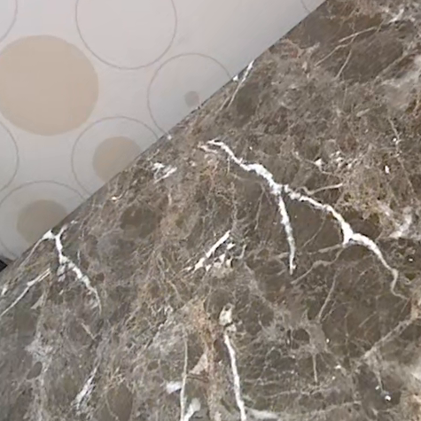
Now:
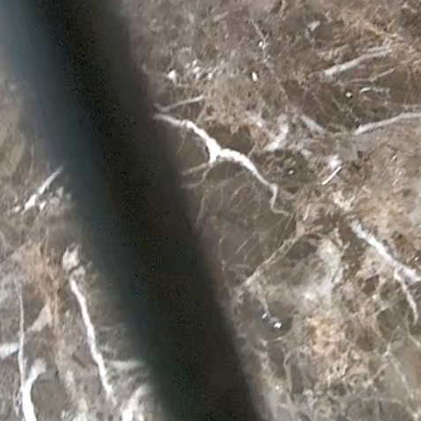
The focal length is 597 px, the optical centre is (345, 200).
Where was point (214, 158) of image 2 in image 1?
[347, 240]
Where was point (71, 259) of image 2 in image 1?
[226, 316]
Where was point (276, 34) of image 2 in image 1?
[409, 131]
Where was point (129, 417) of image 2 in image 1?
out of view
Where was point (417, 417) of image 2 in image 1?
out of view
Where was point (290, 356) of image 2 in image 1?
out of view
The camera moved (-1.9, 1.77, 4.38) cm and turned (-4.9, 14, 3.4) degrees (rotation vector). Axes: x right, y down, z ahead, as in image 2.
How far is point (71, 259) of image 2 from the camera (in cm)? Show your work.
Same point in image 1: (226, 316)
Lens distortion: small, but non-square pixels can throw off triangulation
Estimated depth ≈ 35.1 cm
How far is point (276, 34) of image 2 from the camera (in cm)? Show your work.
Same point in image 1: (409, 131)
Lens distortion: small, but non-square pixels can throw off triangulation
Estimated depth ≈ 39.7 cm
